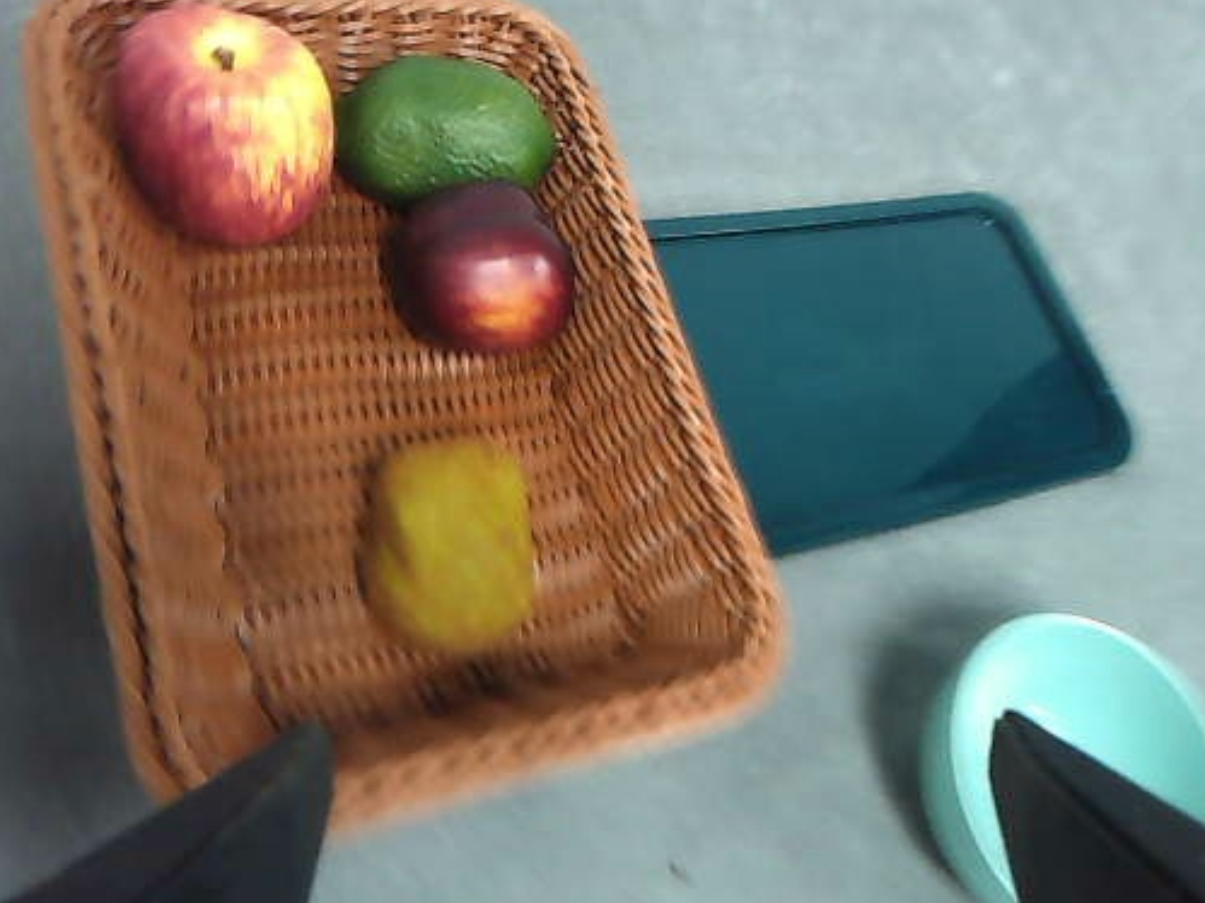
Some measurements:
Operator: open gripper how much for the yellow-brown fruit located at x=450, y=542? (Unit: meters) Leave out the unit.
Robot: 0.054
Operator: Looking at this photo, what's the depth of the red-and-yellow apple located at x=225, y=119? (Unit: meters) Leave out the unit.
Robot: 0.352
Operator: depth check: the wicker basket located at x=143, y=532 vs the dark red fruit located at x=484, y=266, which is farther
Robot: dark red fruit
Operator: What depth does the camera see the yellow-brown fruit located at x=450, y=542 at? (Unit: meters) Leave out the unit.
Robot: 0.335
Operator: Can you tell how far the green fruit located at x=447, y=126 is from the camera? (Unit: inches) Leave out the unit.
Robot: 15.7
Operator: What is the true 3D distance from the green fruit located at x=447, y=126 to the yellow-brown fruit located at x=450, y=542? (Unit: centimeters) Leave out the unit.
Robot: 16.2
